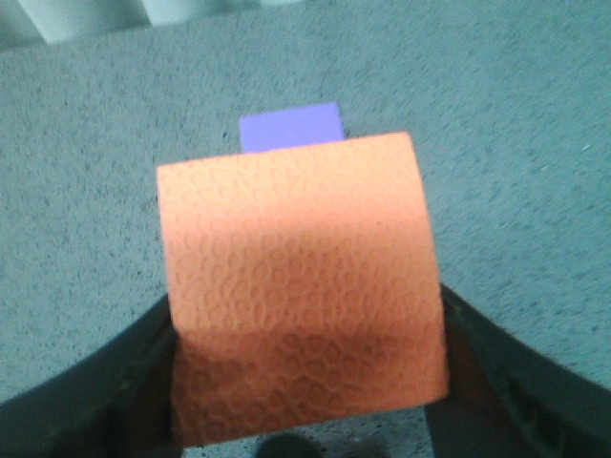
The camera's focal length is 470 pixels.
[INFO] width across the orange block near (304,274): 54 mm
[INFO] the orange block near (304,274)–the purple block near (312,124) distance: 192 mm
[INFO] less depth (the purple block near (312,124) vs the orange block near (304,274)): The orange block
